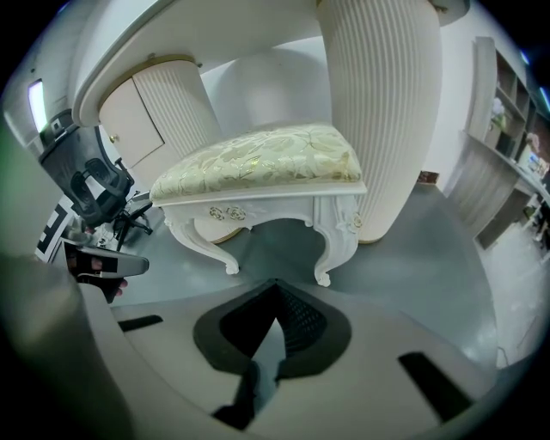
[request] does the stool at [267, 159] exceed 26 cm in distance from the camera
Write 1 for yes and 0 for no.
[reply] 0
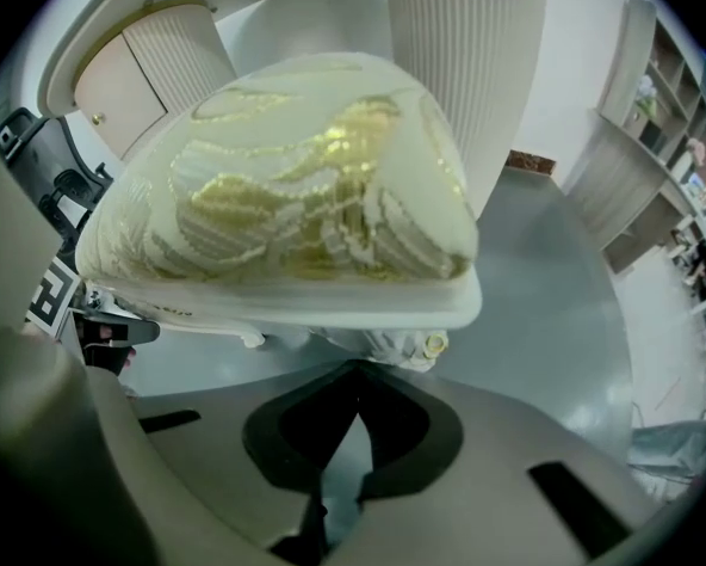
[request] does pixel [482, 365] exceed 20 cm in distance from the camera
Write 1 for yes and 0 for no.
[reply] 1
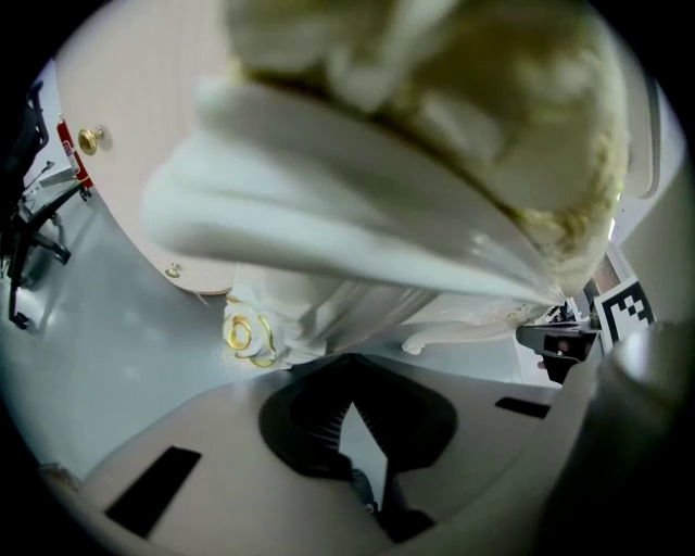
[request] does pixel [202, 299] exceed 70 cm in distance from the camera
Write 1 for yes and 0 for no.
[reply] 0
